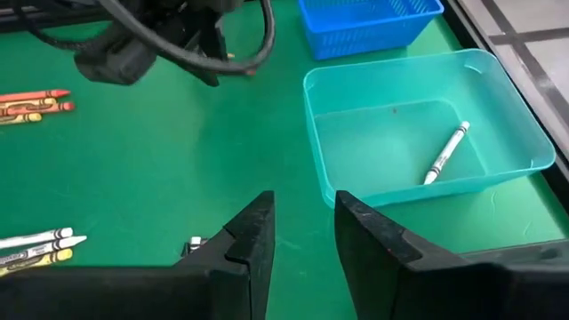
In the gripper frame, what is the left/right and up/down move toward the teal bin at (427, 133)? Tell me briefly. It's 14.4 centimetres right and 2.8 centimetres down.
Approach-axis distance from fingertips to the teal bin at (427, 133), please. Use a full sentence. To be level with the teal bin at (427, 133), the gripper must still advance 20.2 centimetres.
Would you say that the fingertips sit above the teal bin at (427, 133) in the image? No.
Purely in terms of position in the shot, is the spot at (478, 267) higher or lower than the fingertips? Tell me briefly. The spot at (478, 267) is lower in the shot.
